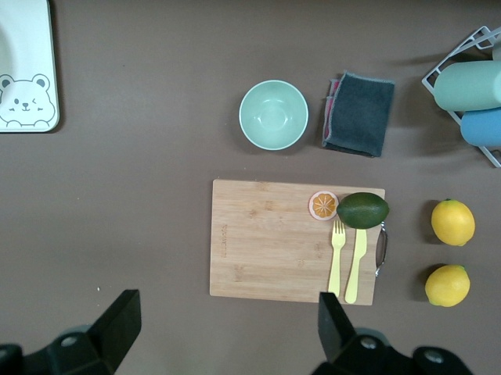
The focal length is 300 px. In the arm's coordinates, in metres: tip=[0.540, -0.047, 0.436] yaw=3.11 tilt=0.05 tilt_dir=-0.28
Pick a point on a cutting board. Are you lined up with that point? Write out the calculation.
Cutting board: pixel (270, 249)
Where the gripper would land: (256, 197)
Offset right in the picture ≈ 0.027 m
Offset up in the picture ≈ -0.104 m
Picture right, in the arm's axes = (cos(yaw), sin(yaw)) = (cos(3.11), sin(3.11)) = (-1.000, 0.032)
Picture up, in the arm's axes = (-sin(yaw), cos(yaw)) = (-0.032, -1.000)
Move = offset right × picture right + offset up × picture up = 0.027 × (-1.000, 0.032) + (-0.104) × (-0.032, -1.000) = (-0.024, 0.105) m
Goal = tip + move = (0.540, -0.047) + (-0.024, 0.105) = (0.516, 0.058) m
Length of the move = √((-0.024)² + 0.105²) = 0.108 m
Lined up (within 0.02 m)? 0.108 ≥ 0.02, so no
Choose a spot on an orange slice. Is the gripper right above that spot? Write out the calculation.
Orange slice: pixel (322, 206)
Where the gripper would land: (256, 197)
Offset right in the picture ≈ 0.128 m
Offset up in the picture ≈ -0.018 m
Picture right, in the arm's axes = (cos(yaw), sin(yaw)) = (cos(3.11), sin(3.11)) = (-1.000, 0.032)
Picture up, in the arm's axes = (-sin(yaw), cos(yaw)) = (-0.032, -1.000)
Move = offset right × picture right + offset up × picture up = 0.128 × (-1.000, 0.032) + (-0.018) × (-0.032, -1.000) = (-0.127, 0.022) m
Goal = tip + move = (0.540, -0.047) + (-0.127, 0.022) = (0.413, -0.025) m
Length of the move = √((-0.127)² + 0.022²) = 0.129 m
Lined up (within 0.02 m)? 0.129 ≥ 0.02, so no
